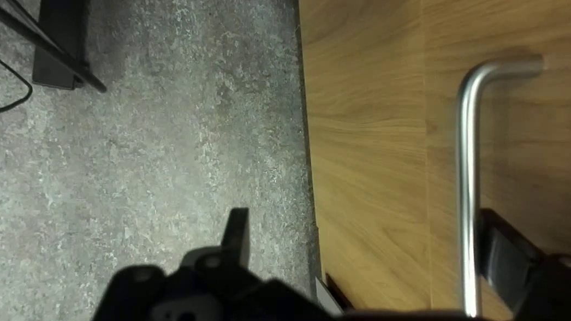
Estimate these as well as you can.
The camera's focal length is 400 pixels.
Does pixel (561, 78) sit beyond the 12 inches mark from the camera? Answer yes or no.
No
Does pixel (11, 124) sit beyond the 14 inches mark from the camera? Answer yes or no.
Yes
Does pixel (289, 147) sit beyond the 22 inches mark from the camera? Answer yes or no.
Yes
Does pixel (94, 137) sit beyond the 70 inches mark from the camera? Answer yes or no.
No
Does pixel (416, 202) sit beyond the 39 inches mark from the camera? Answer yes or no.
No
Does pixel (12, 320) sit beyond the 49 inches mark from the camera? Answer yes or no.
No
